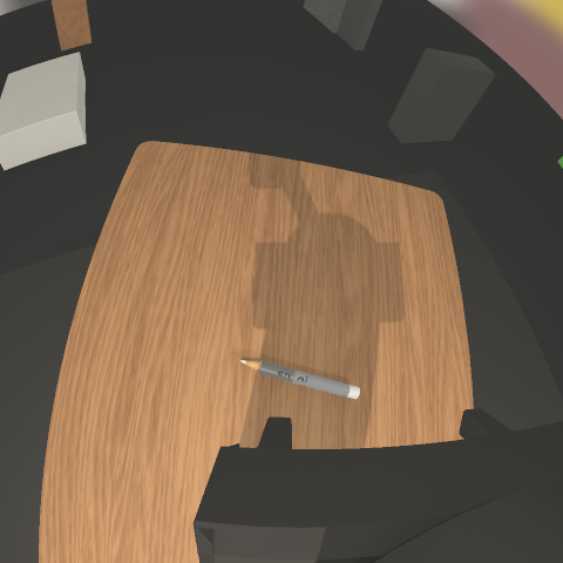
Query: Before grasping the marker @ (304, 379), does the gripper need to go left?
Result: Yep
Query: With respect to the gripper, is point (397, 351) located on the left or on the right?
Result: Right
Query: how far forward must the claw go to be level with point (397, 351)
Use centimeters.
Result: About 22.4cm
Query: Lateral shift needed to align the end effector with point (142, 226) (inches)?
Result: Left by 7.7in
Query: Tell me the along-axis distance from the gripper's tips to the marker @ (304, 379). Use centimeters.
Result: About 18.0cm
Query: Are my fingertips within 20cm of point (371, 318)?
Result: Nope
